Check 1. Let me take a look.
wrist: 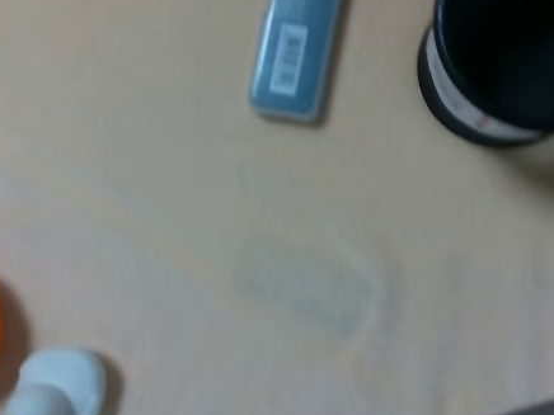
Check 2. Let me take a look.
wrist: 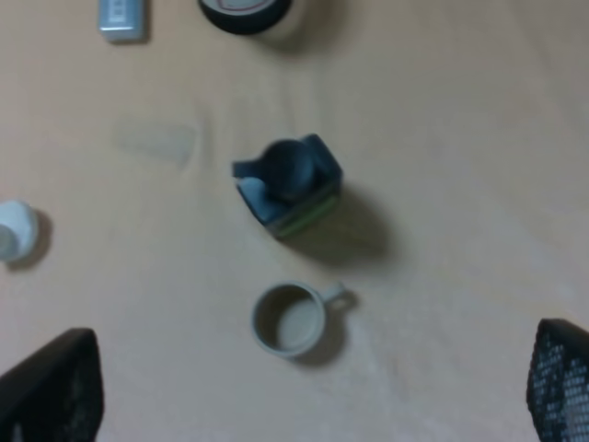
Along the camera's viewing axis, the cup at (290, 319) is 0.433 meters out.
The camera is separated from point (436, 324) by 0.429 meters.
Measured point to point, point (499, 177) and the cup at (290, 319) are 0.197 meters apart.
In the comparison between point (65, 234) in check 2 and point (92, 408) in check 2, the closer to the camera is point (92, 408) in check 2.
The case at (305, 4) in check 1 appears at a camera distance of 0.367 meters.
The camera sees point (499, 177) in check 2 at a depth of 0.441 meters.
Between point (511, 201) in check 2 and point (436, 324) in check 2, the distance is 0.112 meters.
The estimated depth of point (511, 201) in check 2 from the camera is 0.438 meters.
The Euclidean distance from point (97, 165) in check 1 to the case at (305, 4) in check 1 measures 0.131 meters.
